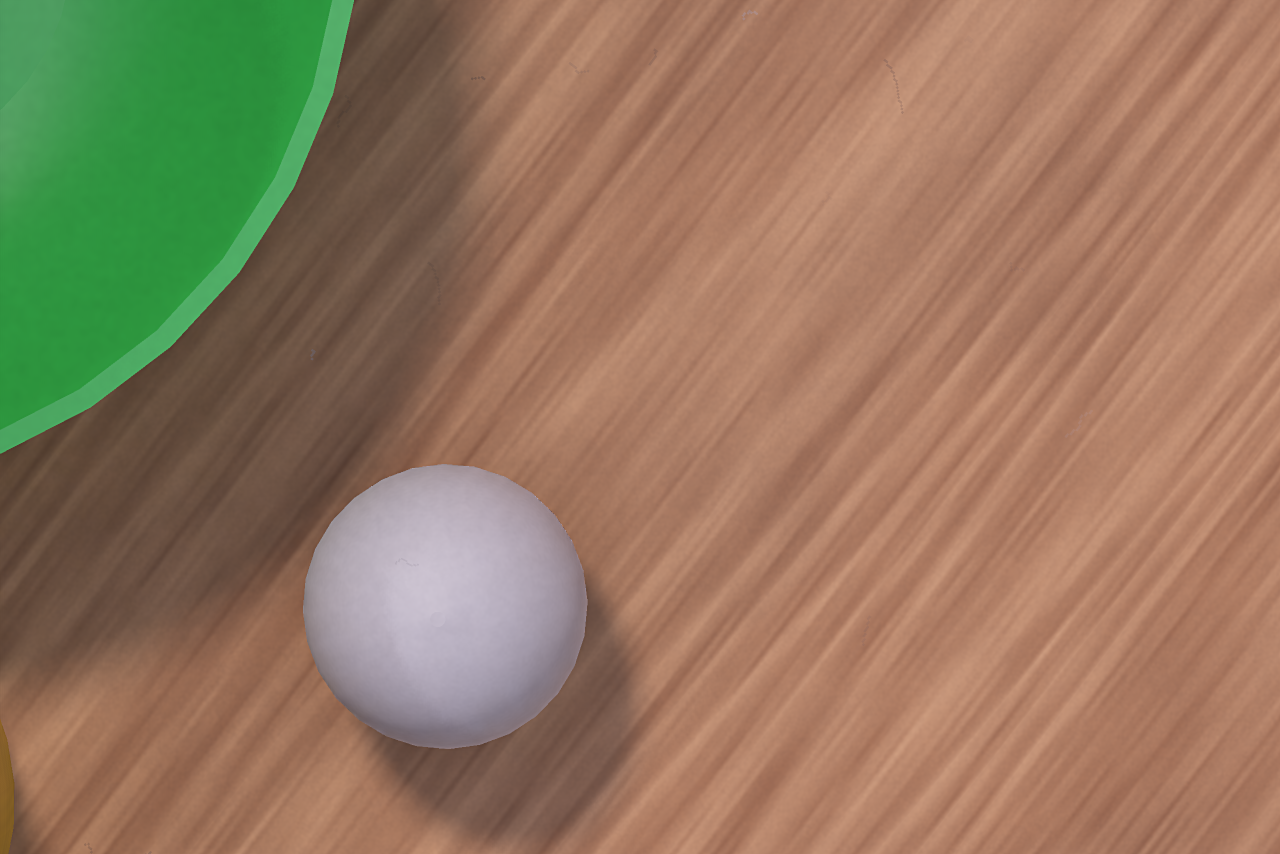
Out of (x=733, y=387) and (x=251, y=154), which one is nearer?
(x=251, y=154)

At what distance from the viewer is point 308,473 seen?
539mm

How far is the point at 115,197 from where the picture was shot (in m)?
0.523

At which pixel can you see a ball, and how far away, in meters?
(445, 606), 0.497 meters

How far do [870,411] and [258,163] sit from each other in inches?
4.19

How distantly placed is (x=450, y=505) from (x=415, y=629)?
20 millimetres

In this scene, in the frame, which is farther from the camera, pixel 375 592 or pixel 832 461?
pixel 832 461

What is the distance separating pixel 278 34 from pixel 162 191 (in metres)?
0.031

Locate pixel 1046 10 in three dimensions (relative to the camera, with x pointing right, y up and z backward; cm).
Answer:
(6.4, 6.5, -53.7)

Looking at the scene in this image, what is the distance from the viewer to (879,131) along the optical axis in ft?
1.764

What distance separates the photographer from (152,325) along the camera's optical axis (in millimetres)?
489

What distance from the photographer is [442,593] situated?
498 millimetres

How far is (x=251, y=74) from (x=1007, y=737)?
0.157 meters

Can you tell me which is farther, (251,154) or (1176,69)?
(1176,69)

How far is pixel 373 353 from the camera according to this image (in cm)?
53.9

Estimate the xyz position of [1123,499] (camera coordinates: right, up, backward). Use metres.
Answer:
(0.076, -0.011, -0.540)

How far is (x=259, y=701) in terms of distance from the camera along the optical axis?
541 millimetres

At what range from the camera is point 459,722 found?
0.505 meters
